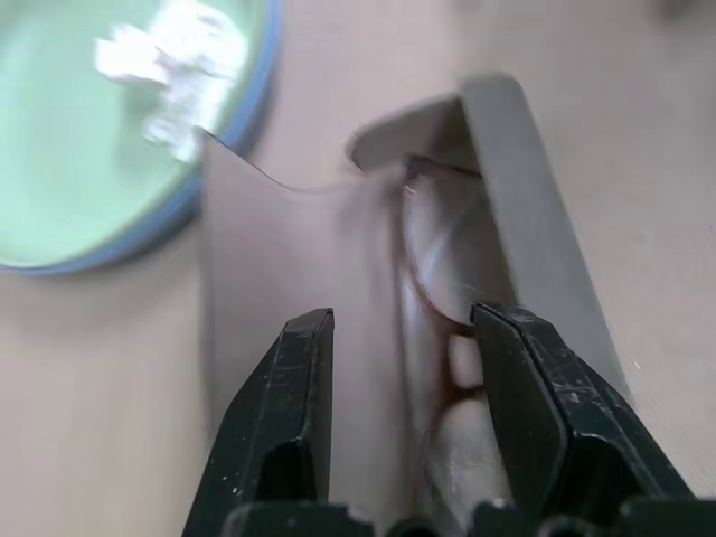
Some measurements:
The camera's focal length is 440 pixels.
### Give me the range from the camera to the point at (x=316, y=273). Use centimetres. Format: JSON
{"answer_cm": 16}

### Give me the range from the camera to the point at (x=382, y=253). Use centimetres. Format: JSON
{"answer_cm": 15}

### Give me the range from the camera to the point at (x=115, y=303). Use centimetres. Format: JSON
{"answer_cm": 20}

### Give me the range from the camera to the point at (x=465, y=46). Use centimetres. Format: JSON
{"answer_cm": 17}

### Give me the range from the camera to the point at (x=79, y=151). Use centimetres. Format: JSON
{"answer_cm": 22}

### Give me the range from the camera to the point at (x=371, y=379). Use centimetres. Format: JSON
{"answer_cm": 14}

